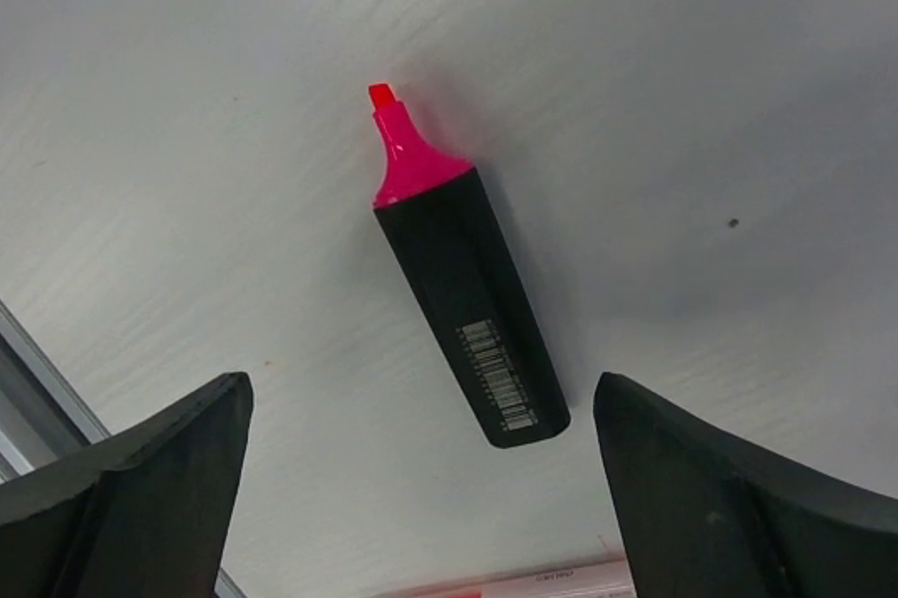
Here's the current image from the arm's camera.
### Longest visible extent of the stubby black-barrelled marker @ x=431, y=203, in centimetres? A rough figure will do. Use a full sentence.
End to end, the stubby black-barrelled marker @ x=431, y=203 spans about 10 cm.

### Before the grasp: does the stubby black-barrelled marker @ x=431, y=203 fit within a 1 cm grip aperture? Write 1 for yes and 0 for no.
0

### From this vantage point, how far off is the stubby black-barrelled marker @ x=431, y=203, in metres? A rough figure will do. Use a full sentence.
Seen from the camera, the stubby black-barrelled marker @ x=431, y=203 lies at a depth of 0.15 m.

